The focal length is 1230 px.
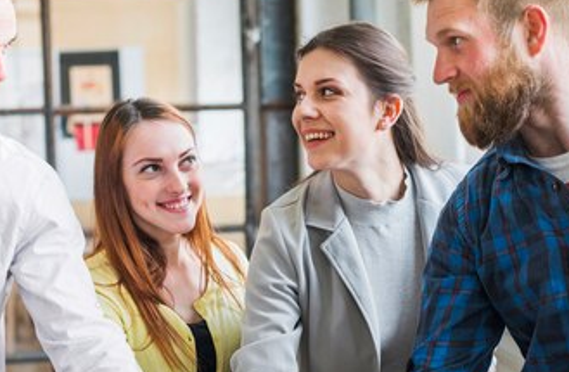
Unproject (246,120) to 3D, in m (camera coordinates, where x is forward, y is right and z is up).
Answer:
(4.67, -0.14, 0.25)

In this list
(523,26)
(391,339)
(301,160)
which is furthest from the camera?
(301,160)

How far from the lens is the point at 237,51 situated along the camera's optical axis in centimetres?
468

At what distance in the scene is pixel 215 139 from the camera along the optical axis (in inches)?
184

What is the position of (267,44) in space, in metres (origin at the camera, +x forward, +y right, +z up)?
(4.66, -0.06, 0.53)

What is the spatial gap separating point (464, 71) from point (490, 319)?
367mm

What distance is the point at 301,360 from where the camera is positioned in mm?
2132

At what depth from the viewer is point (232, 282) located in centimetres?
232

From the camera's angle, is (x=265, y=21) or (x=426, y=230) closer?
(x=426, y=230)

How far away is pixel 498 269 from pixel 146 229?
2.67ft

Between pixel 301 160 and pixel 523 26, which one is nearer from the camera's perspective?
pixel 523 26

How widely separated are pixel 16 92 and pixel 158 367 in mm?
2711

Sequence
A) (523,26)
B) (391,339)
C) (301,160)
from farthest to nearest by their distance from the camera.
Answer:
(301,160), (391,339), (523,26)

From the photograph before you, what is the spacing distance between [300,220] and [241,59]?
2.59m

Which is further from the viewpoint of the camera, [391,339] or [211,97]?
[211,97]

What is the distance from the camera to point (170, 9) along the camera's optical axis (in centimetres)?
466

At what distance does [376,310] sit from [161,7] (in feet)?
9.21

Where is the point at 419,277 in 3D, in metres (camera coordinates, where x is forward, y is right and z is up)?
(2.11, 0.23, -0.16)

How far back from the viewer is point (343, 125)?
83.7 inches

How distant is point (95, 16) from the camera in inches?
183

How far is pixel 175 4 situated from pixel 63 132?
639 millimetres

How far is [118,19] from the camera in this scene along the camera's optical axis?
15.2 feet

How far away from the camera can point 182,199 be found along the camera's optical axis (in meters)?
2.24
